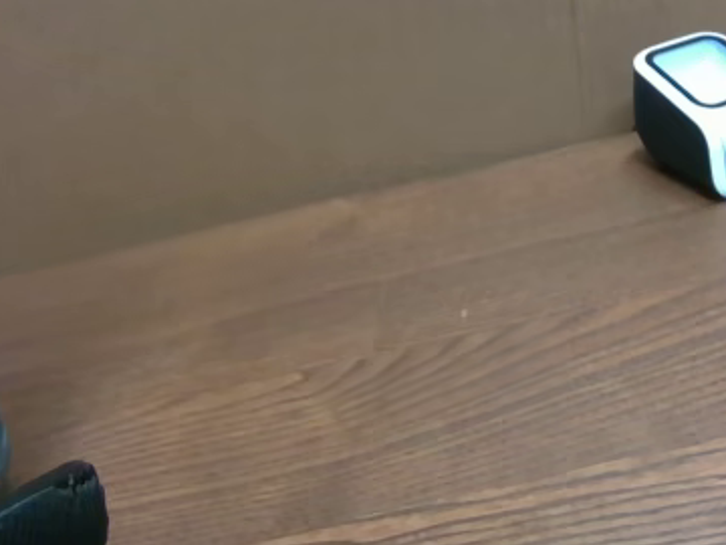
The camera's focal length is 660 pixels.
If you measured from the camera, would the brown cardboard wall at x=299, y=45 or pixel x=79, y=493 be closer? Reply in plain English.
Pixel x=79, y=493, by the look of it.
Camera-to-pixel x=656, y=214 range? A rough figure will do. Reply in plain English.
46 centimetres, roughly.
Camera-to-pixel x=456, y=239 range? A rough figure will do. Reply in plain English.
Somewhere near 51 centimetres.
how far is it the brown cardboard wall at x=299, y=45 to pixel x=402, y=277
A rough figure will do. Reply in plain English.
Roughly 25 centimetres in a straight line.
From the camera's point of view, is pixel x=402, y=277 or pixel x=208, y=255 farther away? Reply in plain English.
Pixel x=208, y=255 lies farther out.
